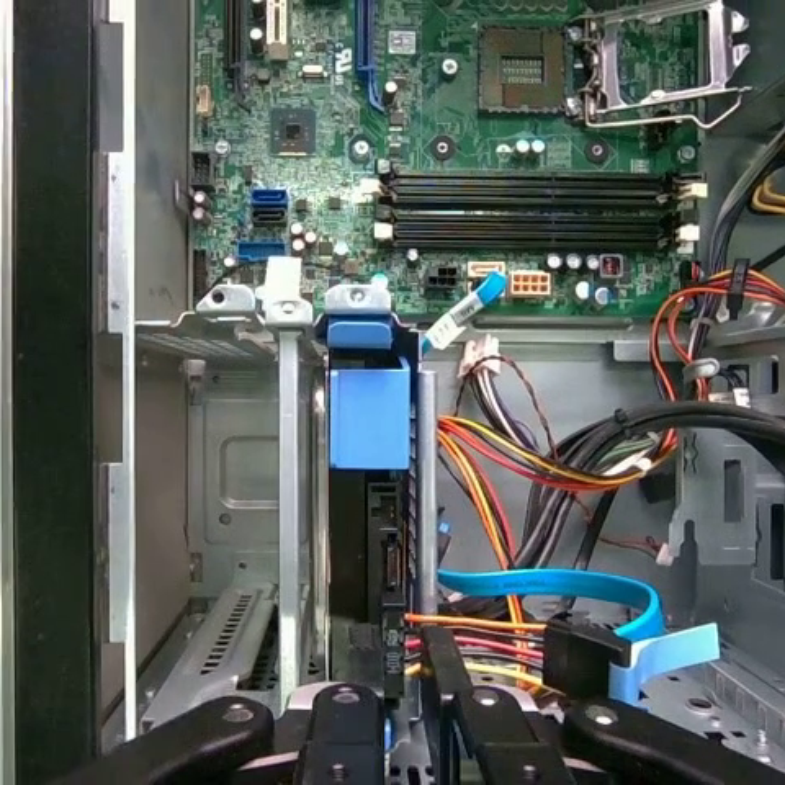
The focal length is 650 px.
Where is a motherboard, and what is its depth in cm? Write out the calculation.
Pixel: (403, 146)
Endpoints: (190, 158), (695, 158)
Size in the image = 695 - 190 = 505 px
True size ~ 24.1 cm
Depth = focal length * true size / size in the image = 650 * 24.1 / 505 = 31.0 cm
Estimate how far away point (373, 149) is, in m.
0.31
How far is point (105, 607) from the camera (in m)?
0.16
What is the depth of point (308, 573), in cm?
17.7
